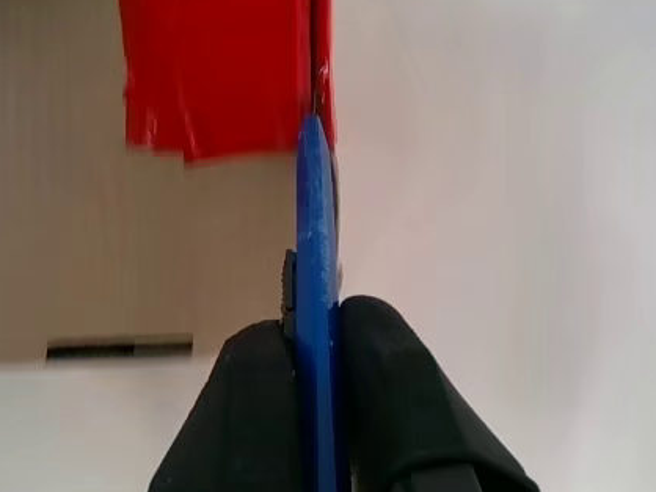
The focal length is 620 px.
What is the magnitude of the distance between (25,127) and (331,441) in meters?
0.105

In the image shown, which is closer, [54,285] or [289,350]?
[289,350]

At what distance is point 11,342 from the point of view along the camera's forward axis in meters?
0.128

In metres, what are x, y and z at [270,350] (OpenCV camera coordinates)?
(-0.007, 0.013, 0.076)

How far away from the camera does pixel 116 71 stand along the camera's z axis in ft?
0.439

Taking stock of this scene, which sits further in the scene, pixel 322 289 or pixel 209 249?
pixel 209 249

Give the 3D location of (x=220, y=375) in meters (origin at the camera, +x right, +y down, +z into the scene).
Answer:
(-0.013, 0.015, 0.072)

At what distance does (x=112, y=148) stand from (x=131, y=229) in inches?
0.73

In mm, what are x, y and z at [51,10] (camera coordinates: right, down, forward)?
(-62, -53, 135)

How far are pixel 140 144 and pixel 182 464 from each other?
3.50 inches

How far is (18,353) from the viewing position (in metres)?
0.128

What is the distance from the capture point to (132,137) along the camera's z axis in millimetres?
133

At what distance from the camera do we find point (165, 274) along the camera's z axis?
0.433 feet

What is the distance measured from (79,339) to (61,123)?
48 millimetres

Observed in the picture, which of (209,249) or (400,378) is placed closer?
(400,378)

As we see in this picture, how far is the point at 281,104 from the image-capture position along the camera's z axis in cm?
13.0

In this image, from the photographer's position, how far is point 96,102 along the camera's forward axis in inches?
5.27

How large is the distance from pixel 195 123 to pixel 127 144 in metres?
0.016

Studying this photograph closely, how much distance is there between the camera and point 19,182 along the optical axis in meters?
0.132

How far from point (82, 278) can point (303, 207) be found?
6.0 centimetres

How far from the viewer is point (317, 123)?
111 millimetres
